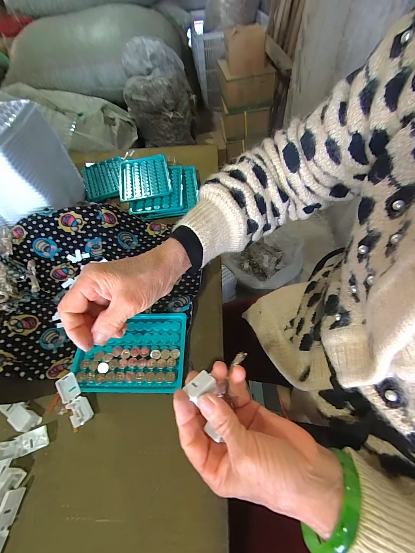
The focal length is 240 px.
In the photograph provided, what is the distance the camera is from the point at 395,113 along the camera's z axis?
0.189 metres

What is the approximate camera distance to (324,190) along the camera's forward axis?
286 millimetres

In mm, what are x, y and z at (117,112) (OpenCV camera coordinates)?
(-589, -1082, 1598)

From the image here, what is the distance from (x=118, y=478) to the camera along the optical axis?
0.234 metres

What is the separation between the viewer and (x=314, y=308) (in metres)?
0.347

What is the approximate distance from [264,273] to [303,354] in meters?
0.734

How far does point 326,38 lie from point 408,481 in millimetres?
1537

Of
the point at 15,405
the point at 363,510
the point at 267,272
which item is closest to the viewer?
the point at 363,510

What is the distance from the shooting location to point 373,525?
0.543 ft

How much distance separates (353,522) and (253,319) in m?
0.284

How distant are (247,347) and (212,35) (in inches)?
105.73

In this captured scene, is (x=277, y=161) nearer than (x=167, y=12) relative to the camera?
Yes

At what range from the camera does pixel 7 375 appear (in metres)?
0.274

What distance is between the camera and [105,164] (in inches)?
20.63

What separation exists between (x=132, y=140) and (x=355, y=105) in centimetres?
168.7

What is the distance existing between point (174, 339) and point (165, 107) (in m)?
1.609

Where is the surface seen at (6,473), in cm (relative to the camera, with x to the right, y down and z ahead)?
(-19.0, 18.7, 22.5)

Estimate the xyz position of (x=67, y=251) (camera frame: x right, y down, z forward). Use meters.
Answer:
(-0.211, -0.037, 0.362)

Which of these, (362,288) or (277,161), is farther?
(277,161)

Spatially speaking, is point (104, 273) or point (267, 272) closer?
point (104, 273)

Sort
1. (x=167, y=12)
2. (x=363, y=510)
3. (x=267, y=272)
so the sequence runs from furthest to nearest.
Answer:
(x=167, y=12) > (x=267, y=272) > (x=363, y=510)

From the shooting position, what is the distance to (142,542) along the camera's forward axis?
20.7 cm

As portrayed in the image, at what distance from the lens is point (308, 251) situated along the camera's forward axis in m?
1.256
